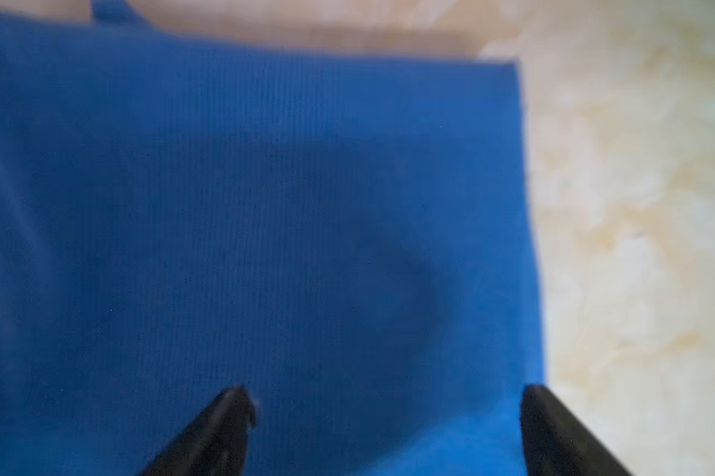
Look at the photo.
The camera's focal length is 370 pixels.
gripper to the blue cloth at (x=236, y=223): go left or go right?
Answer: left
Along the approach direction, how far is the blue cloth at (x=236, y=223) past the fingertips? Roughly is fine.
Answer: 5 centimetres
